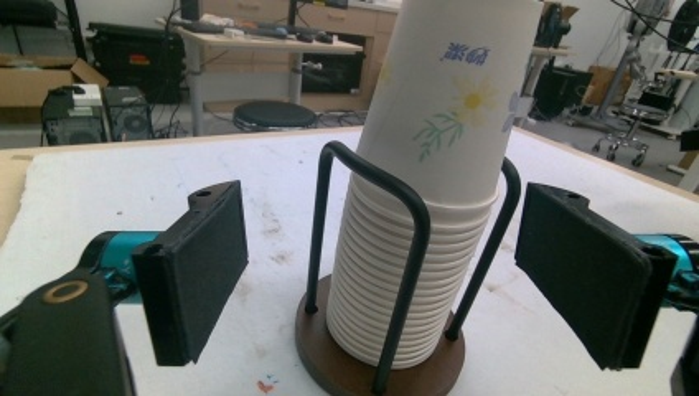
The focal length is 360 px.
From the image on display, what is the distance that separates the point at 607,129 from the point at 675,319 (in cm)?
422.6

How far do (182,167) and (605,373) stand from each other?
426 mm

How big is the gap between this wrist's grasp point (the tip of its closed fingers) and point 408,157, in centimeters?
4.3

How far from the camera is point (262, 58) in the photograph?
1.927m

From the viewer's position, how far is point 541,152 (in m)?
0.648

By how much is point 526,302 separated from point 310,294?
17.9 cm

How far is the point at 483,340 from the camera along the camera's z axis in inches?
9.62

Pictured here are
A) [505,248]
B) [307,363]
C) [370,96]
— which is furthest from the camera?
[370,96]

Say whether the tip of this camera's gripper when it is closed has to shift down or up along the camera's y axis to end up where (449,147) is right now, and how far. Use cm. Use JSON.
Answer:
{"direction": "up", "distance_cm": 2.7}

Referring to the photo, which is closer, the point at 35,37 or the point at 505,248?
the point at 505,248

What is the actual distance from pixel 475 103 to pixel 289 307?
0.182 m

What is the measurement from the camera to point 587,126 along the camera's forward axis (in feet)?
12.677

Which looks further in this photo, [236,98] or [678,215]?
[236,98]

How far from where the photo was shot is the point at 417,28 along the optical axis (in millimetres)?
134

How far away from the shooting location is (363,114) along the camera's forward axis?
118.25 inches

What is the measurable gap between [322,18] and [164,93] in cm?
124.3

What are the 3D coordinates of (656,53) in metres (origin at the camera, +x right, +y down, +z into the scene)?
(3.623, -1.701, 4.191)

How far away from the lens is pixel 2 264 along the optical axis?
0.245 meters

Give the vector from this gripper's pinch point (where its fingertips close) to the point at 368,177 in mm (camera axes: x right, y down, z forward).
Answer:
(-2, -16, 29)

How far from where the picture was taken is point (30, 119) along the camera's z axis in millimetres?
1903

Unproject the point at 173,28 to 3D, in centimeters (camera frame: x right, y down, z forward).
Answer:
(-74.5, -71.6, 150.5)

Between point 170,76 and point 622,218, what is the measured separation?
2.708 m

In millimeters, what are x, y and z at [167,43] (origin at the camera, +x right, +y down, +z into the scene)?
(-1204, -1018, 2346)

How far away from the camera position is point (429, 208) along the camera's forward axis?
151mm

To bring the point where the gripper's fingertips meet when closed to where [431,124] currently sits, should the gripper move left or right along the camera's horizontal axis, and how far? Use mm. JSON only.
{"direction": "right", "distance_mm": 22}

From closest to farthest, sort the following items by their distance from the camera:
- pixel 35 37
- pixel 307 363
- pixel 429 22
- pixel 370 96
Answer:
pixel 429 22 < pixel 307 363 < pixel 35 37 < pixel 370 96

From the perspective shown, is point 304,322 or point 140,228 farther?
point 140,228
